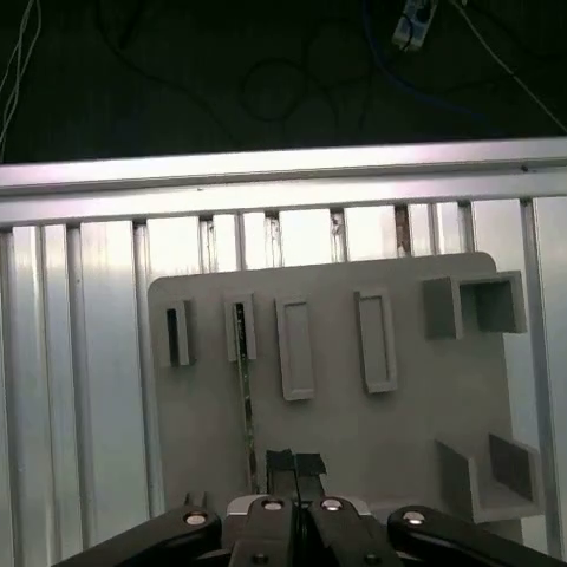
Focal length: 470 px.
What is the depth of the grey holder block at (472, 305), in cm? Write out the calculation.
Actual span ~ 5.1 cm
Opposite edges: (424, 309), (524, 302)
Span in the image = sqrt((524 - 424)**2 + (309 - 302)**2) = 100 px
Depth = focal length * actual span / span in the image = 470 * 5.1 / 100 = 24.0 cm
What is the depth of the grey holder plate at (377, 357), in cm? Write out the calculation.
Actual span ~ 20.5 cm
Opposite edges: (160, 412), (506, 385)
Span in the image = sqrt((506 - 160)**2 + (412 - 385)**2) = 347 px
Depth = focal length * actual span / span in the image = 470 * 20.5 / 347 = 27.8 cm
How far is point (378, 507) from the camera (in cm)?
26.8
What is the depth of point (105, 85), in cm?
111.8
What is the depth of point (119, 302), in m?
0.279
